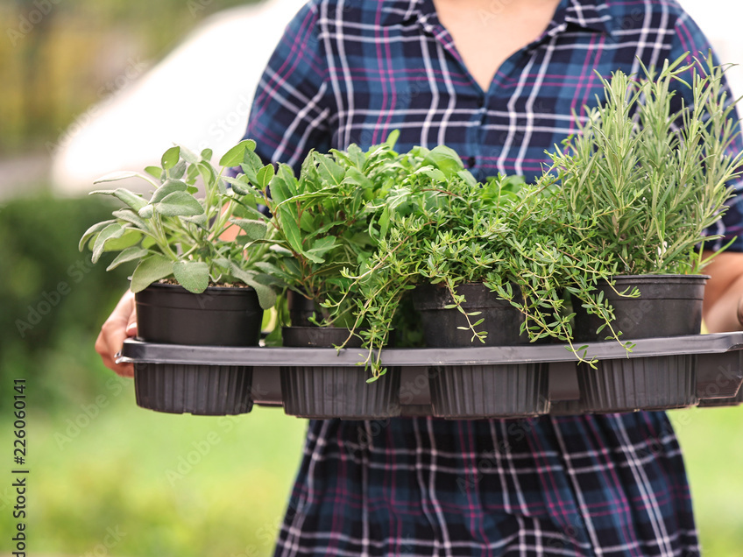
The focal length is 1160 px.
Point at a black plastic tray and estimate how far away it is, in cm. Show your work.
Position in the image: (478, 376)
Edges: (119, 358), (741, 376)
Size in pixels = √((741 - 119)² + (376 - 358)²) = 622 px
Real size ≈ 46.6 cm
Distance from the camera = focal length × real size / size in pixels = 1160 × 46.6 / 622 = 86.9 cm
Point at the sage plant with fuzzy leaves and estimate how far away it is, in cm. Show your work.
Position in the image: (187, 224)
Edges: (89, 228), (265, 228)
Size in pixels = 265 - 89 = 176 px
Real size ≈ 13.5 cm
Distance from the camera = focal length × real size / size in pixels = 1160 × 13.5 / 176 = 89.0 cm
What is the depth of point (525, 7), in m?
1.11
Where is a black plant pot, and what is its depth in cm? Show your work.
Position in the image: (641, 322)
Edges: (605, 412), (680, 277)
Size in pixels = √((680 - 605)² + (412 - 277)²) = 154 px
Real size ≈ 11.4 cm
Distance from the camera = focal length × real size / size in pixels = 1160 × 11.4 / 154 = 85.9 cm
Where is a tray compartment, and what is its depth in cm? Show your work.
Position in the image: (633, 386)
Edges: (555, 402), (695, 376)
Size in pixels = √((695 - 555)² + (402 - 376)²) = 142 px
Real size ≈ 10.5 cm
Distance from the camera = focal length × real size / size in pixels = 1160 × 10.5 / 142 = 85.8 cm
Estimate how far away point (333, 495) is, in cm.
107.1
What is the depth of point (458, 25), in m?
1.11
